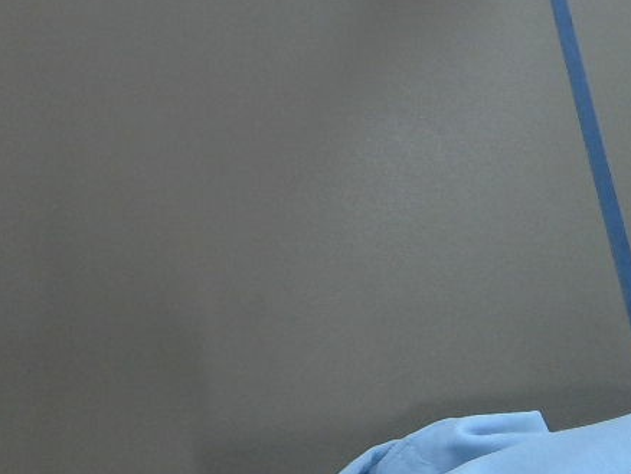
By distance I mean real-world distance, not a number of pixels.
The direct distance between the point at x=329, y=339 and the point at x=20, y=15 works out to 20.4 centimetres.
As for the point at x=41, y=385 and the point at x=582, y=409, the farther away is the point at x=582, y=409.
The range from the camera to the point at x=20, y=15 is 30.0 centimetres.
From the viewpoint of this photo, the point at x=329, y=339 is 28.1 centimetres away.
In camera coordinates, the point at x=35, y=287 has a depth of 26.3 centimetres.
